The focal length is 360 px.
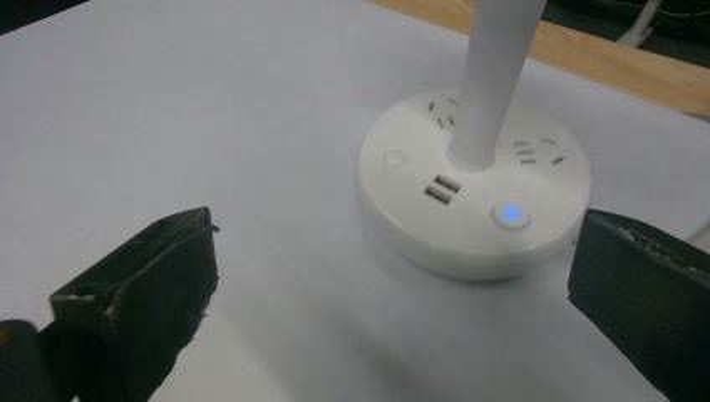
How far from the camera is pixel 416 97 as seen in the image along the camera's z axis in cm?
21.5

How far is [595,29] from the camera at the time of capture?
155.6cm

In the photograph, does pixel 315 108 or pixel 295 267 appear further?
pixel 315 108

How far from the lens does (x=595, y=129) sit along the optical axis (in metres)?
0.232

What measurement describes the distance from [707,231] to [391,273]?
0.525ft

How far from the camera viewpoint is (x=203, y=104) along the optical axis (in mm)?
274

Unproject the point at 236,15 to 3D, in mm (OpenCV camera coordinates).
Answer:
(-114, -182, 354)

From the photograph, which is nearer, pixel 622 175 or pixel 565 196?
pixel 565 196

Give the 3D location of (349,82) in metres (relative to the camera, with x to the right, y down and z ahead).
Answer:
(-0.003, -0.091, 0.278)

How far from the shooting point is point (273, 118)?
0.850ft

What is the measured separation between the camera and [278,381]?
0.156 m

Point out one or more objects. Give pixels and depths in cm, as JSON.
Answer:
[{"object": "lamp", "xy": [474, 180], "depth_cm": 17.5}, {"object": "button", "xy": [511, 216], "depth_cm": 16.1}]

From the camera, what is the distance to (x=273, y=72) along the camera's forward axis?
29.3 cm

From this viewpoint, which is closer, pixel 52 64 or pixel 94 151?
pixel 94 151

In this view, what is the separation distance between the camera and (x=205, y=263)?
0.080 meters

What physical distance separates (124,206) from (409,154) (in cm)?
17.3

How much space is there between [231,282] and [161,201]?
0.077 m

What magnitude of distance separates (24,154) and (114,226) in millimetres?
111
